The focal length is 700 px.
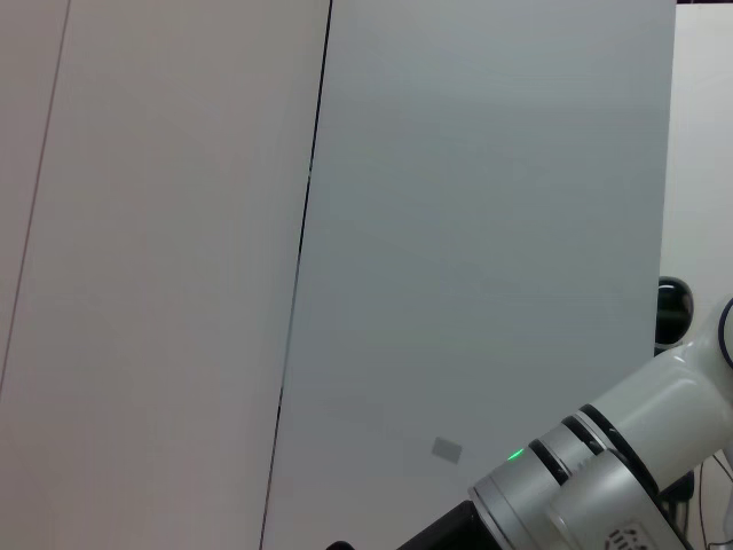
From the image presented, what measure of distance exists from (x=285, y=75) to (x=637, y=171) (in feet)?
1.31

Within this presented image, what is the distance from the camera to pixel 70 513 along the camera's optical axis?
0.50 meters

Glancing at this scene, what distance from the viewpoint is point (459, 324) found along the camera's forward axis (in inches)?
30.62

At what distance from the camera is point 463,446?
2.473 ft

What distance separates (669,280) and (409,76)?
5.054 feet

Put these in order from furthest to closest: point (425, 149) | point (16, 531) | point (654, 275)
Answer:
1. point (425, 149)
2. point (654, 275)
3. point (16, 531)

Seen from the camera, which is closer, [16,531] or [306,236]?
[16,531]

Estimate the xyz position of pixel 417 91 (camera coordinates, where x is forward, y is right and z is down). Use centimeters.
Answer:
(84.0, 7.1, -22.5)

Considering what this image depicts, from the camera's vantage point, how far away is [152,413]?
0.59 metres

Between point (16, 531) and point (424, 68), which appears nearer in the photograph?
point (16, 531)

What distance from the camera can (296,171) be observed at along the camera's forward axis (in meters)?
0.83

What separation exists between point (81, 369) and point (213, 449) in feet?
0.69

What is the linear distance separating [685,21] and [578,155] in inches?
102.22

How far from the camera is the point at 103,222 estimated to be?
52.3cm

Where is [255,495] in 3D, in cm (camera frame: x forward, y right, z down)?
(77.5, -11.3, 24.1)

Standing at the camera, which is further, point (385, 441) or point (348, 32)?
point (348, 32)

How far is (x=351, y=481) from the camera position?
0.78 m

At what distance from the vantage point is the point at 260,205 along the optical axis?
29.42 inches

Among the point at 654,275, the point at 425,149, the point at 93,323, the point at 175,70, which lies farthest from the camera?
the point at 425,149

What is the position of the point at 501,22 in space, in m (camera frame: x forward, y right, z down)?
(0.828, 0.168, -0.301)

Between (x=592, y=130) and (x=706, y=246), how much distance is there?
2.14 metres

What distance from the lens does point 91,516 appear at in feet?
1.72

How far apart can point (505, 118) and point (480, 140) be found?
0.04 m
